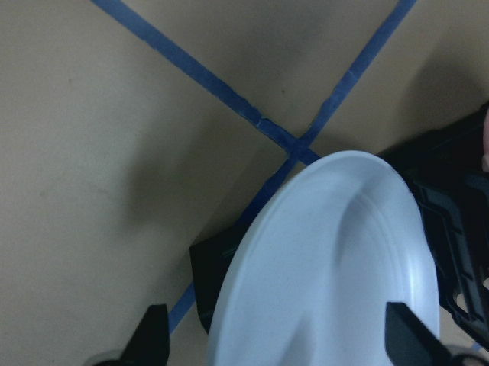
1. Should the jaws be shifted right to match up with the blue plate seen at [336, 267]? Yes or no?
Yes.
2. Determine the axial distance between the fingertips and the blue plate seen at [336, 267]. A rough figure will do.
Looks like 5cm.
